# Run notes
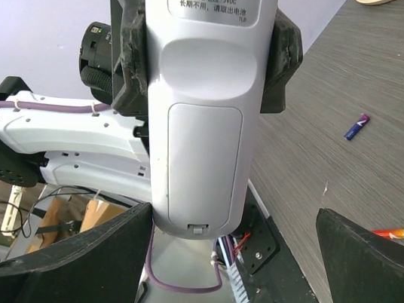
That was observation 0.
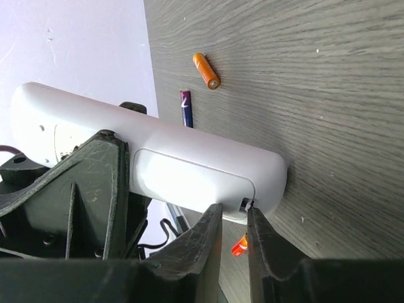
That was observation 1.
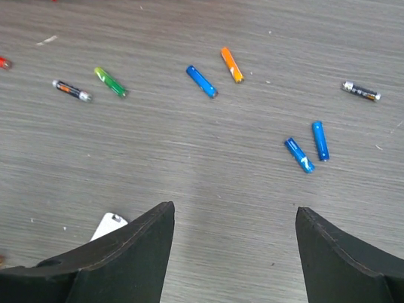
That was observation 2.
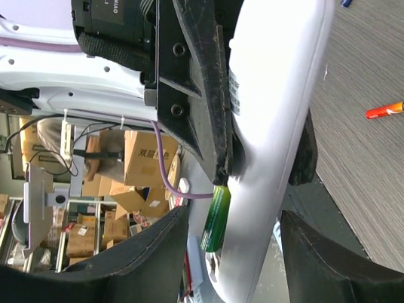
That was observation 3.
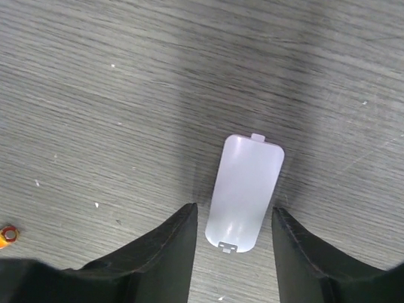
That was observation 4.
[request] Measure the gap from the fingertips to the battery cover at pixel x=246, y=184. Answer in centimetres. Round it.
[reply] 2 centimeters
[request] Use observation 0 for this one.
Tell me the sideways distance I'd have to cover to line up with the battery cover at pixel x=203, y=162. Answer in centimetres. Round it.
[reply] left by 1 centimeter
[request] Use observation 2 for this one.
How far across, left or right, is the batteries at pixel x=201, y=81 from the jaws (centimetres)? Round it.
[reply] left by 4 centimeters
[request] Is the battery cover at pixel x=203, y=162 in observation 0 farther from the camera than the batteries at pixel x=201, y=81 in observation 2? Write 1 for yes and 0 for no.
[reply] 0
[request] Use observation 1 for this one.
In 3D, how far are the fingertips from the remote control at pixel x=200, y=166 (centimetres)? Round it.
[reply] 3 centimeters
